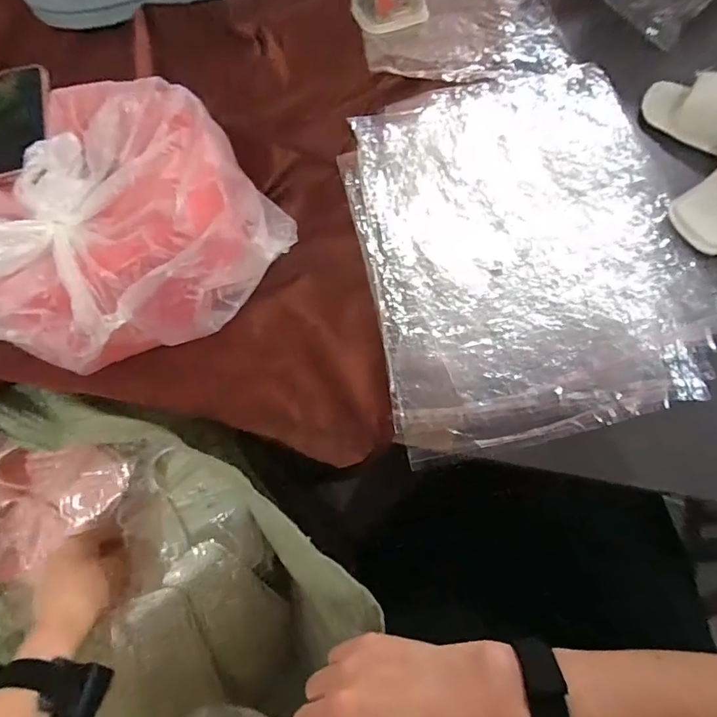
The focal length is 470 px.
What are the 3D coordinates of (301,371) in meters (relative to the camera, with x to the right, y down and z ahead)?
(-0.058, 0.014, 0.484)

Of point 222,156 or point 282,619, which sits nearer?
point 222,156

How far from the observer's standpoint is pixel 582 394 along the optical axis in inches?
17.15

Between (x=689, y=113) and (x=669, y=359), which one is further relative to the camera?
(x=689, y=113)

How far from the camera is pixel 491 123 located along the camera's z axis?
22.59 inches

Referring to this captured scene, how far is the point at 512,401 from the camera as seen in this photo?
1.440 ft

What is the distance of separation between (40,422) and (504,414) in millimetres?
502

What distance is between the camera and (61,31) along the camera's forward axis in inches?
29.44

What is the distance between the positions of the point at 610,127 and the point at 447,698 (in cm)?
60.4

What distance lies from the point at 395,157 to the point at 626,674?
516 millimetres

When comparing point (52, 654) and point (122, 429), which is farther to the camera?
point (122, 429)

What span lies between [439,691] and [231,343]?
1.180 ft

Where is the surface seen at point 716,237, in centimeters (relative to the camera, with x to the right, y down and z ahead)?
(36.9, -12.5, 48.4)

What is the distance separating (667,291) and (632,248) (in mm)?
58

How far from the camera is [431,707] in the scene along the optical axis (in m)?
0.28

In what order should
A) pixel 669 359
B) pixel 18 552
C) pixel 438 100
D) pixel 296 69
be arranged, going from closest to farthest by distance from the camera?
pixel 669 359 < pixel 18 552 < pixel 438 100 < pixel 296 69

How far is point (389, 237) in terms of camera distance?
51.1cm

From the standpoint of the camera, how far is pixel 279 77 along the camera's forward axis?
0.67 meters

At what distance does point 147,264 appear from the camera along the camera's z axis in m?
0.39

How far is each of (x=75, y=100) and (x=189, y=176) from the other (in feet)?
0.60

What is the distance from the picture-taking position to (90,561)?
451 mm

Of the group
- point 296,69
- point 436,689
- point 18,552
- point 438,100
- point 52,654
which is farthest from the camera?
point 296,69

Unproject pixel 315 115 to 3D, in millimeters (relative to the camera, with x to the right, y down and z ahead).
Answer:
(-55, -317, 626)
